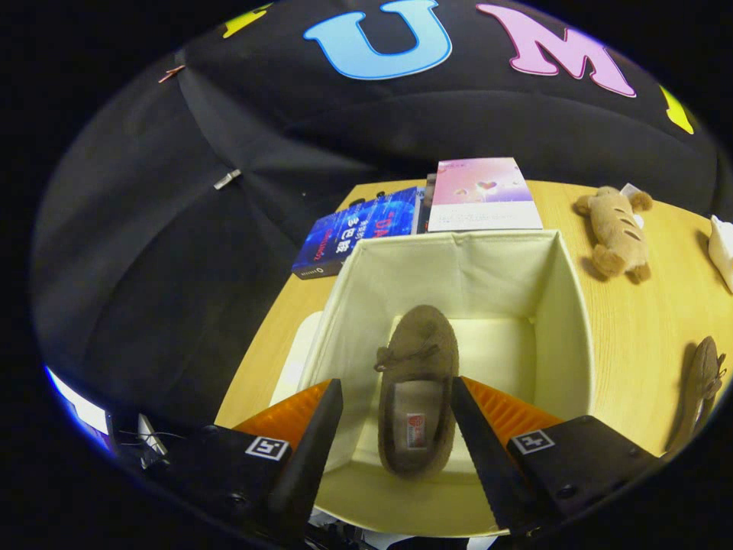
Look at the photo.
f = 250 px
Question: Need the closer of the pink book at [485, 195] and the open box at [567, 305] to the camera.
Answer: The open box is closest.

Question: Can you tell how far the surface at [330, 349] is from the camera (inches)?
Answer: Roughly 7.5 inches.

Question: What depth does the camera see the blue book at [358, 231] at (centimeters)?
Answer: Maybe 44.1 centimeters.

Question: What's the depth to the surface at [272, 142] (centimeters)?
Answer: It's about 66.0 centimeters away.

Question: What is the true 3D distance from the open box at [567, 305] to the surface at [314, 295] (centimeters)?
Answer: Approximately 39.9 centimeters.

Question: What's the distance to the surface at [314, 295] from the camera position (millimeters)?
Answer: 457 millimeters, roughly.

